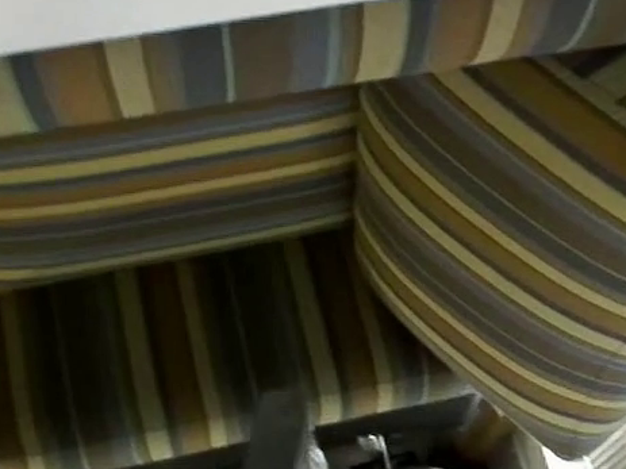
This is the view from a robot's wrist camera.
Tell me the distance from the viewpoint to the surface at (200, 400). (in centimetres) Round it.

115 cm.

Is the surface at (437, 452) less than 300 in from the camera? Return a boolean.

True

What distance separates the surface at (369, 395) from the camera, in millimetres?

1160 mm.

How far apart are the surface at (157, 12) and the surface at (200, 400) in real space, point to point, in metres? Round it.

0.79 m.

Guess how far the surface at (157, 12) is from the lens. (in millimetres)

422 mm.

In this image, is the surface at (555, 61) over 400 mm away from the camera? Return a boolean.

True

